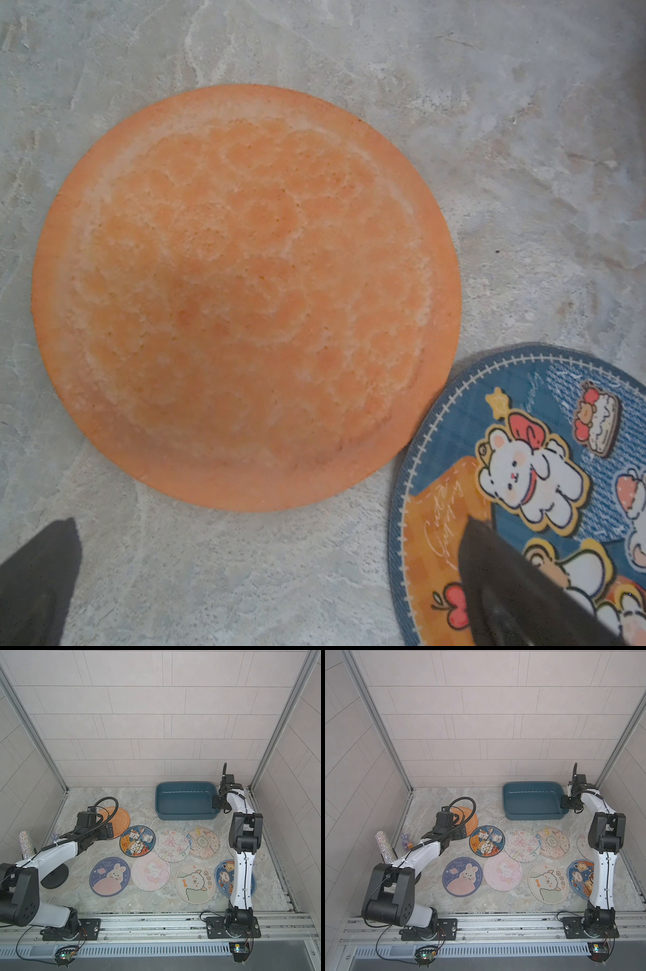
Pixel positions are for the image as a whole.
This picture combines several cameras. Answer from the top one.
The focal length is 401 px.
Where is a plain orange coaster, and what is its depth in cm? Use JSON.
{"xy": [245, 295], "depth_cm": 18.9}
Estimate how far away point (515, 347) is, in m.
0.207
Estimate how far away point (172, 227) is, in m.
0.194
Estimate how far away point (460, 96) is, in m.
0.247
